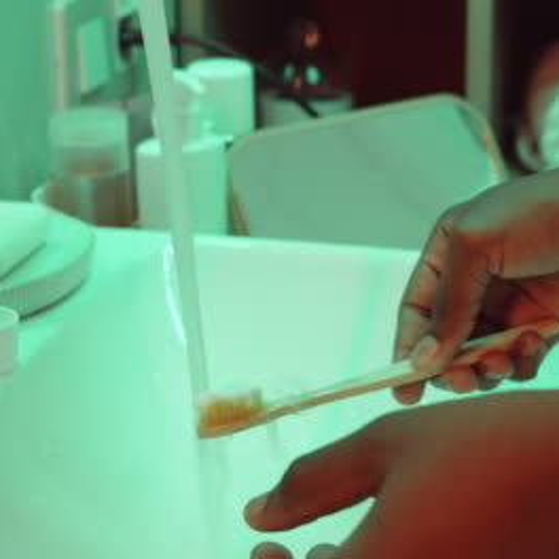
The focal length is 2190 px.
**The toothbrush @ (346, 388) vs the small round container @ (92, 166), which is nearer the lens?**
The toothbrush sits closer.

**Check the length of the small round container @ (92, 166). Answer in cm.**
Roughly 7.8cm.

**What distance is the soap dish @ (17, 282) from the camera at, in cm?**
129.3cm.

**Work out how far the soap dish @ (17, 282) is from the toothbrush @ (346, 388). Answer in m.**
0.230m

